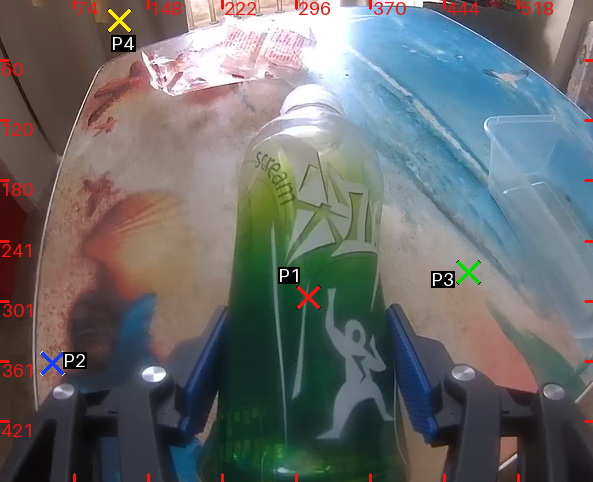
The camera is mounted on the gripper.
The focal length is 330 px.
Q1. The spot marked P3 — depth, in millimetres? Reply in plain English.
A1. Measured from the camera, the spot marked P3 is 165 millimeters away.

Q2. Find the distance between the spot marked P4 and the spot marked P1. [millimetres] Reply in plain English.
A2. Measured point to point, the spot marked P4 and the spot marked P1 are 1108 millimeters apart.

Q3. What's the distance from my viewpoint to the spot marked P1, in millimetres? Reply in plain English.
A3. The camera sees the spot marked P1 at a depth of 97 millimeters.

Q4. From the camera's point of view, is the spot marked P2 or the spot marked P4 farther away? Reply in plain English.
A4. In terms of distance to the camera, between the spot marked P4 and the spot marked P2 the larger belongs to the spot marked P4.

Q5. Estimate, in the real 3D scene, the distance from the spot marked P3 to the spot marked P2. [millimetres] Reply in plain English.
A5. The distance from the spot marked P3 to the spot marked P2 is 250 millimeters.

